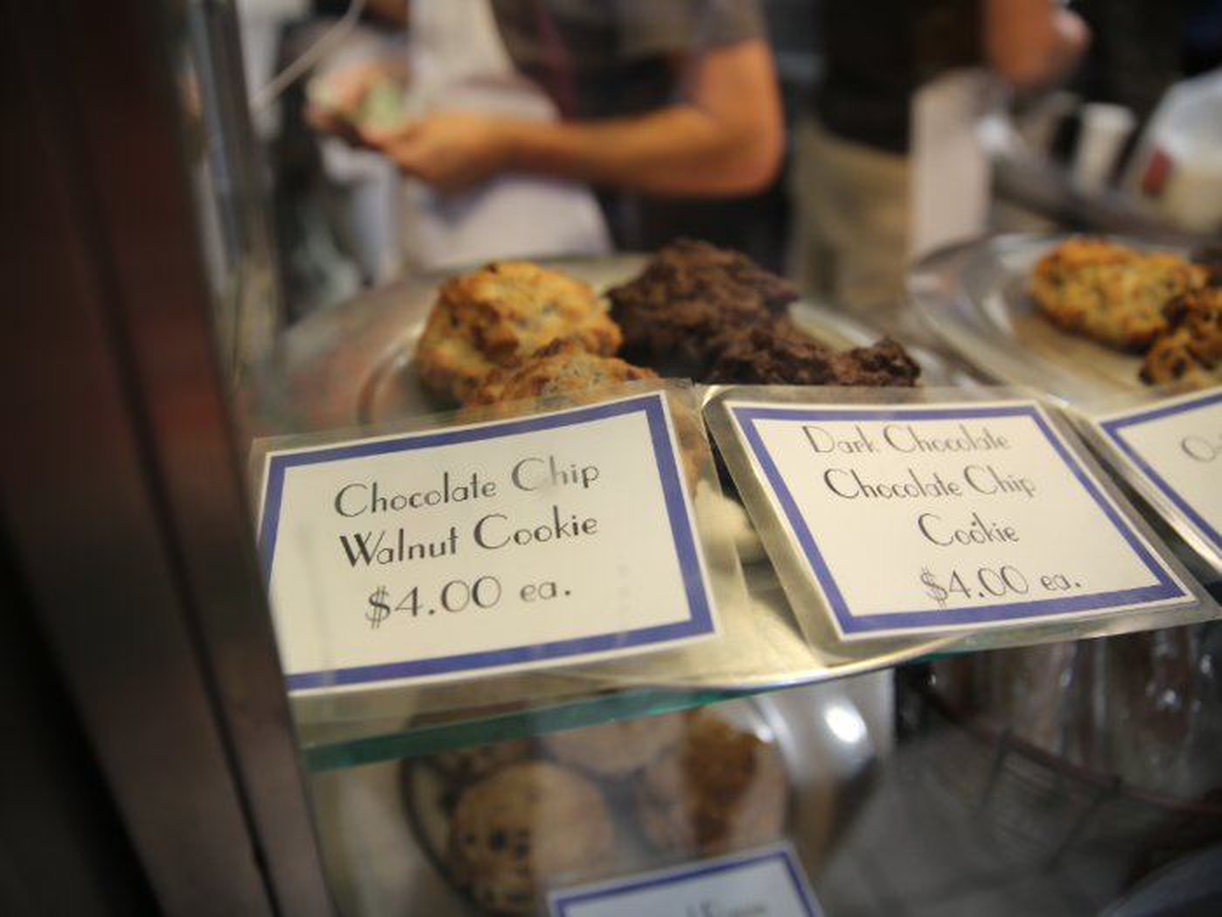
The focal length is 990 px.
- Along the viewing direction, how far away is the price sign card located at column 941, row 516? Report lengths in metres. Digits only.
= 0.37
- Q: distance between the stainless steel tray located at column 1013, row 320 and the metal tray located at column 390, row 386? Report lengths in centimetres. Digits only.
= 35
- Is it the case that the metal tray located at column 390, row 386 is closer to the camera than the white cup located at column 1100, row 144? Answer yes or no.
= Yes
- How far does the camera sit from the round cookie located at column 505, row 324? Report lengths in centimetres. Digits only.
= 46
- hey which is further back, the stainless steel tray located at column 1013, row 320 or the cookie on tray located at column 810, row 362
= stainless steel tray
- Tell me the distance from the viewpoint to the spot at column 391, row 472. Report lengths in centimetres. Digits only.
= 36
